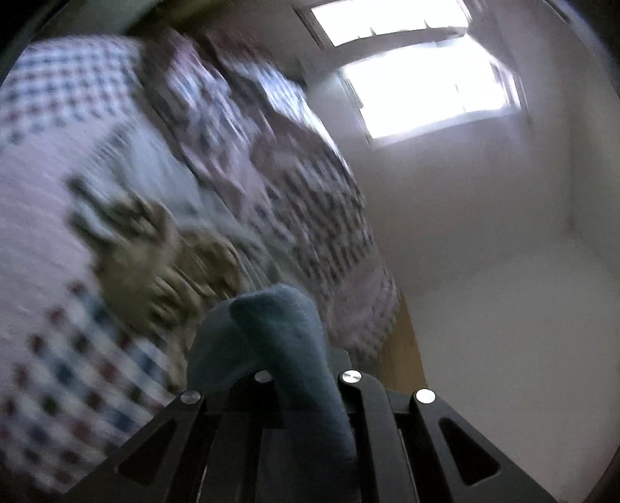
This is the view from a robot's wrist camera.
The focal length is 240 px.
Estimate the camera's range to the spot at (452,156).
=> 112.2 cm
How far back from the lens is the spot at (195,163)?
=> 50.6 cm
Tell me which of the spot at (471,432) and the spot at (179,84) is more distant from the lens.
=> the spot at (179,84)
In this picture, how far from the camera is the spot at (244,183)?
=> 63.6 cm
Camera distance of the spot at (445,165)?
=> 116.5 cm
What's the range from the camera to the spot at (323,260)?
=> 96.1 cm
